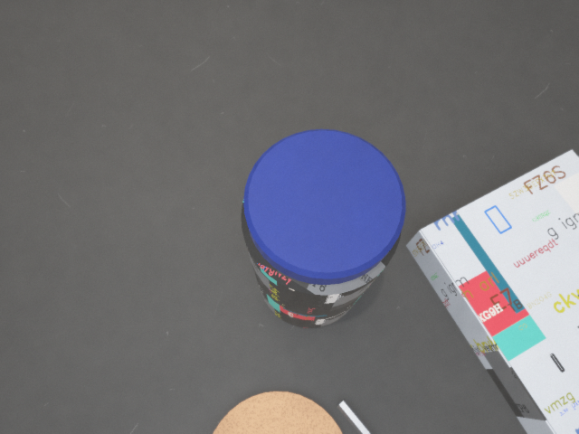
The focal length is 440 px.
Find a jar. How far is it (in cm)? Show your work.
Location: (320, 223)
Endpoints: (252, 169), (378, 275)
Apparent span = √((378 − 252)² + (275 − 169)²) = 165 px
True span ≈ 6.9 cm
Depth = focal length × true span / apparent span = 440 × 6.9 / 165 = 18.4 cm
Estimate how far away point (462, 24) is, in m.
0.40
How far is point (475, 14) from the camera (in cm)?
40.0
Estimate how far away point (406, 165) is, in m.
0.35
